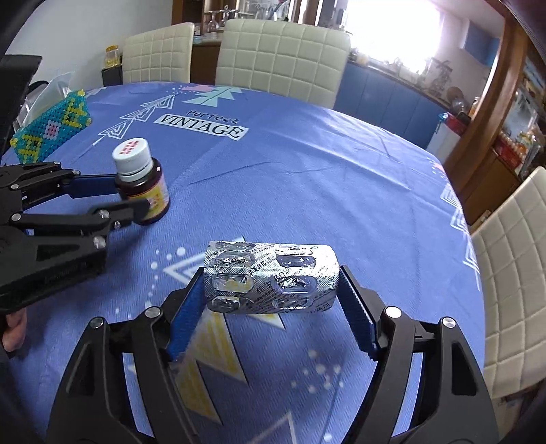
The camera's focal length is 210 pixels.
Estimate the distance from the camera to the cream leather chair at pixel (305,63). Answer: 46 cm
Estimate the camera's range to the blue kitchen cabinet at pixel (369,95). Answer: 219 cm
